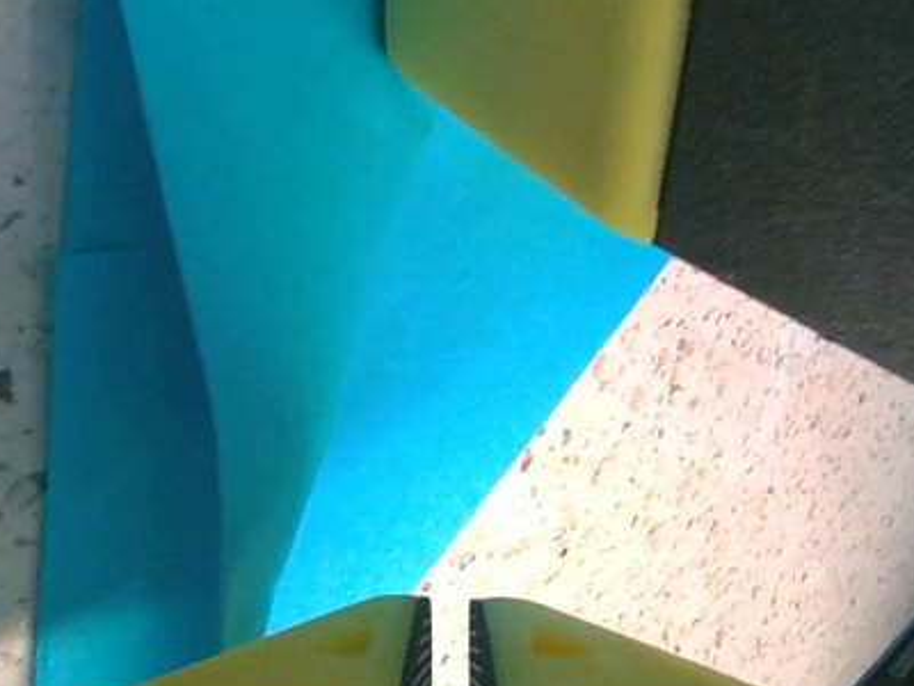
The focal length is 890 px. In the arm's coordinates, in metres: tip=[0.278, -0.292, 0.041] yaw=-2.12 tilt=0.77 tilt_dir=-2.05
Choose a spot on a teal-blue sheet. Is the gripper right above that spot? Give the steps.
Teal-blue sheet: at (330, 309)
Going straight down, the gripper lands at: (283, 505)
Offset right in the picture ≈ 0.008 m
Offset up in the picture ≈ 0.025 m
Picture right, in the arm's axes = (cos(yaw), sin(yaw)) = (cos(-2.12), sin(-2.12)) = (-0.522, -0.853)
Picture up, in the arm's axes = (-sin(yaw), cos(yaw)) = (0.853, -0.522)
Move = offset right × picture right + offset up × picture up = 0.008 × (-0.522, -0.853) + 0.025 × (0.853, -0.522) = (0.017, -0.020) m
Target = tip + move = (0.278, -0.292) + (0.017, -0.020) = (0.295, -0.312) m
Distance to move = √(0.017² + (-0.020)²) = 0.026 m
Lined up (within 0.02 m)? 0.026 ≥ 0.02, so no
